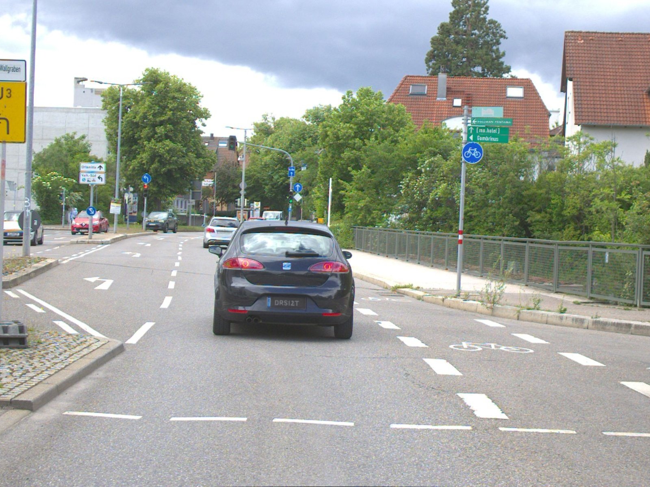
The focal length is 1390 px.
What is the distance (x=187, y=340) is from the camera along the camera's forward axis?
16.5m

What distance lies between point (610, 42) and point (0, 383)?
64.2 meters

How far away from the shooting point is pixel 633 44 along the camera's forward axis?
7151cm

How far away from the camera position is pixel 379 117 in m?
69.5

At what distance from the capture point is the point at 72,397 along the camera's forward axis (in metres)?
11.1

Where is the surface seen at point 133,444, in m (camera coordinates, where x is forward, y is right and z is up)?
(9.03, -1.25, -1.30)

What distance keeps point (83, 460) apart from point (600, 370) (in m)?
7.87

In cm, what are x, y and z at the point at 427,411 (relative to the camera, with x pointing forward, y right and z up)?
(1106, 81, -132)

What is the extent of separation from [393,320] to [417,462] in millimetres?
12850

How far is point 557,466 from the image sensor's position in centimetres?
881

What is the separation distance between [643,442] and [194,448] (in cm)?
323

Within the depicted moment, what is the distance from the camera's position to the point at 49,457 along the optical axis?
8441 mm

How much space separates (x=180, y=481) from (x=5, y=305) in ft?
42.6

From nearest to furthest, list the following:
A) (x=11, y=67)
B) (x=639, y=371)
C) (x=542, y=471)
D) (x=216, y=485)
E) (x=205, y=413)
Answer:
(x=216, y=485)
(x=542, y=471)
(x=205, y=413)
(x=11, y=67)
(x=639, y=371)

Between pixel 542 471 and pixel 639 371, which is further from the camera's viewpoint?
pixel 639 371

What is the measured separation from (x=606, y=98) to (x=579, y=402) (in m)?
57.7

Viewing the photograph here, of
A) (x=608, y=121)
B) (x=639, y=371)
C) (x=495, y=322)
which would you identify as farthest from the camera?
(x=608, y=121)

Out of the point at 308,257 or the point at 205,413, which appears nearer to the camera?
the point at 205,413

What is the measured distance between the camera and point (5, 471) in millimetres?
8120

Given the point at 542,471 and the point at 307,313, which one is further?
the point at 307,313

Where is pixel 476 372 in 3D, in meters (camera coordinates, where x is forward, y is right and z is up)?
(14.00, 1.52, -1.29)

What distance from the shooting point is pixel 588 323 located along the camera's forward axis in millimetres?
21033

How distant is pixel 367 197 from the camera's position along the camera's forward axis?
2584 inches
